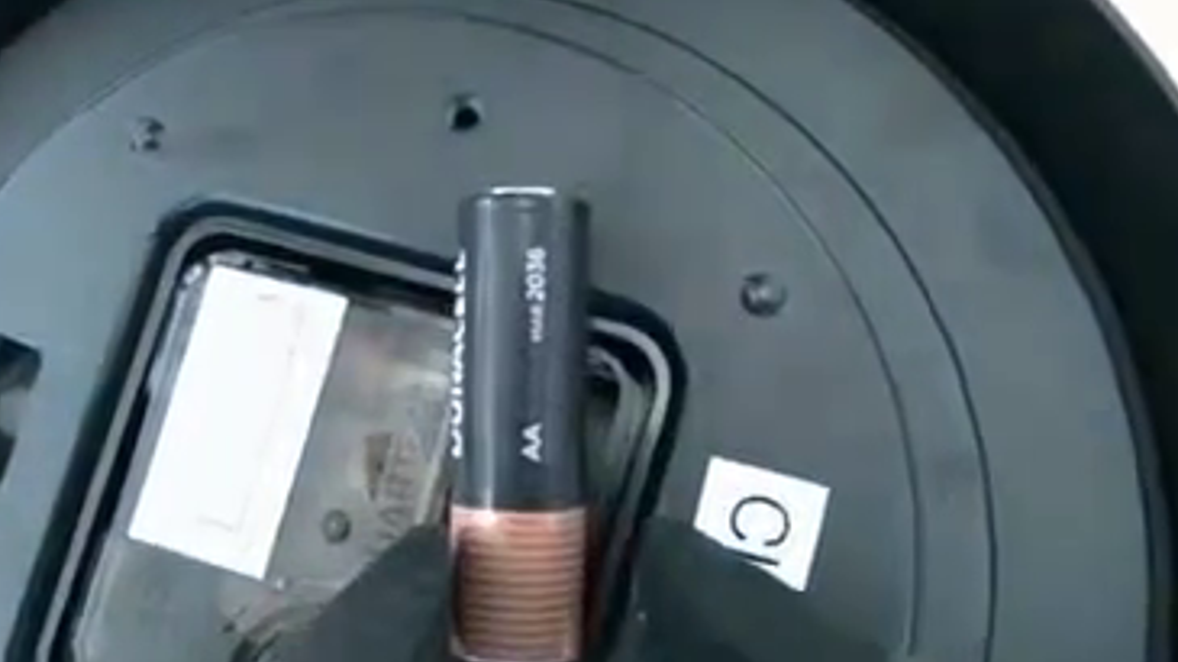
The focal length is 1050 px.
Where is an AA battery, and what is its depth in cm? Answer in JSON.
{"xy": [511, 463], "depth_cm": 10.1}
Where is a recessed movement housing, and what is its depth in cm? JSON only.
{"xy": [279, 511], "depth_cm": 12.1}
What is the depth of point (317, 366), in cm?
12.3
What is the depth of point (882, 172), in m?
0.119
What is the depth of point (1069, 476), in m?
0.111
